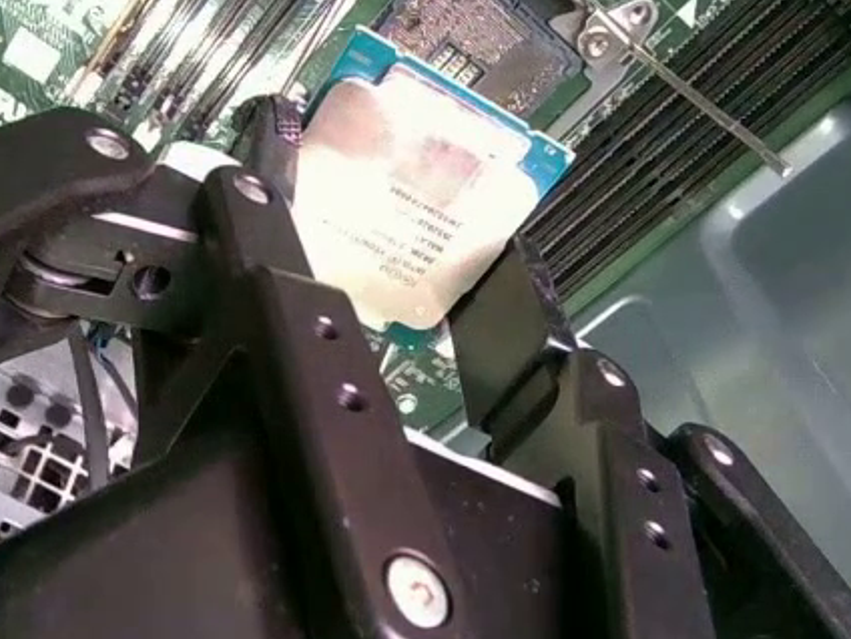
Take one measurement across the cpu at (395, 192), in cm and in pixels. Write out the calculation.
True span ≈ 4.4 cm
Edges: (302, 136), (497, 253)
Span in pixels = √((497 − 302)² + (253 − 136)²) = 227 px
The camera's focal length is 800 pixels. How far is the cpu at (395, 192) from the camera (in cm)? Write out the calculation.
Distance from the camera = focal length × true span ÷ span in pixels = 800 × 4.4 ÷ 227 = 15.5 cm
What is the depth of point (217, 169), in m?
0.116
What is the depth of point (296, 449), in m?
0.073
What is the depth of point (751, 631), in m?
0.098
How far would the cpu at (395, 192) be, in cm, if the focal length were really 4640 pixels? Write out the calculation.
Distance from the camera = focal length × true span ÷ span in pixels = 4640 × 4.4 ÷ 227 = 89.9 cm
